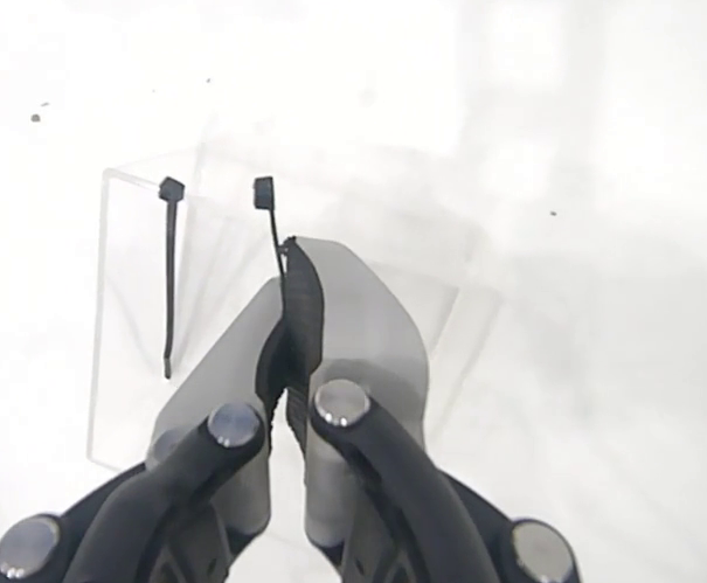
Under 200 mm from the camera, the spot at pixel <508, 28>?
[A] Yes
[B] No

[A] Yes

What's the 3D distance the spot at pixel <187, 542> to the spot at pixel <508, 28>?
[A] 79 mm
[B] 122 mm

[B] 122 mm

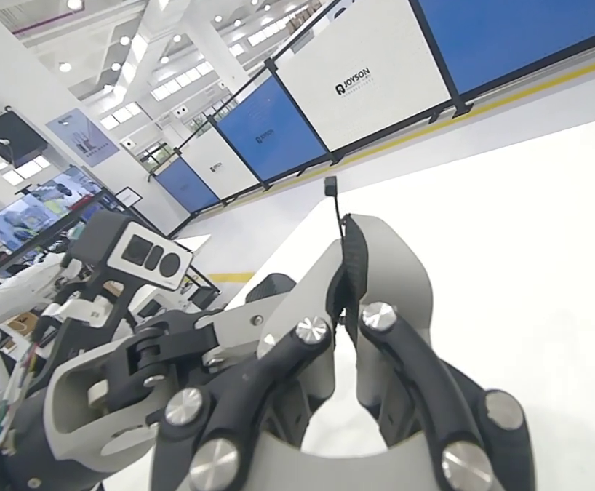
Under 3000 mm from the camera, the spot at pixel <177, 63>?
[A] Yes
[B] No

[B] No

What's the 3D distance the spot at pixel <273, 37> to the spot at pixel <305, 156>?
[A] 3330 mm
[B] 12619 mm
[C] 5191 mm
[D] 8094 mm

[A] 3330 mm

